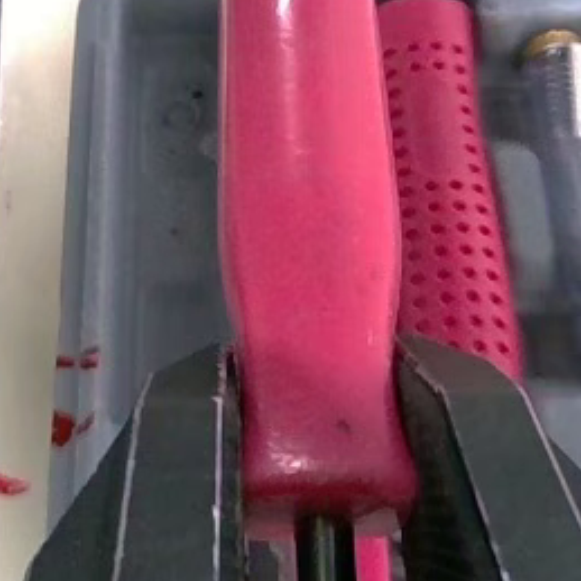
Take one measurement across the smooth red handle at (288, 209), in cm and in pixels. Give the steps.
Physical size: about 1.9 cm
Opposite edges: (221, 215), (395, 202)
Size in pixels = sqrt((395 - 221)^2 + (215 - 202)^2) = 174 px
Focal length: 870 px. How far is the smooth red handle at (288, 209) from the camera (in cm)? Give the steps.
Depth = focal length * physical size / size in pixels = 870 * 1.9 / 174 = 9.5 cm
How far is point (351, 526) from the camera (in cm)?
8.4
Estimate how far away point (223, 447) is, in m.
0.07
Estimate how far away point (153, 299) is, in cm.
16.5
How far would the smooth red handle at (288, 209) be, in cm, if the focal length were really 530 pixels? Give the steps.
Depth = focal length * physical size / size in pixels = 530 * 1.9 / 174 = 5.8 cm
